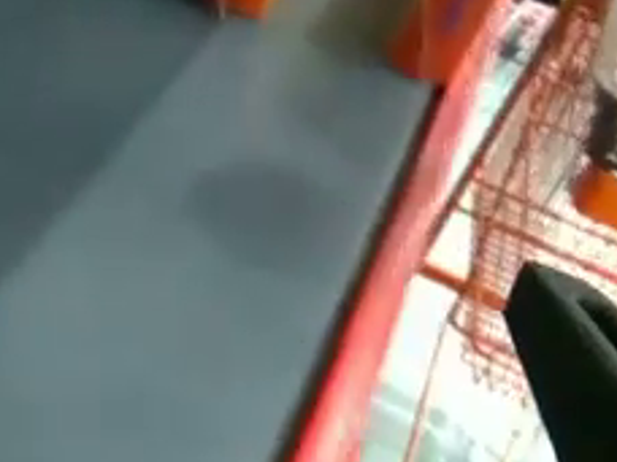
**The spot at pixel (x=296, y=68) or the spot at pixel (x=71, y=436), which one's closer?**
the spot at pixel (x=71, y=436)

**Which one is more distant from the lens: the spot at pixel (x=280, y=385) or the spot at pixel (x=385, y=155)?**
the spot at pixel (x=385, y=155)

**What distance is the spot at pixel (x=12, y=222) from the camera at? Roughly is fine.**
14 inches

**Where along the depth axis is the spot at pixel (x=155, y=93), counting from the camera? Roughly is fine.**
18 inches

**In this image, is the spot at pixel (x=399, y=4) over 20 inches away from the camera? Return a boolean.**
true

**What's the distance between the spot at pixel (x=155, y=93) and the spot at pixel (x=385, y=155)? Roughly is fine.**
5 inches

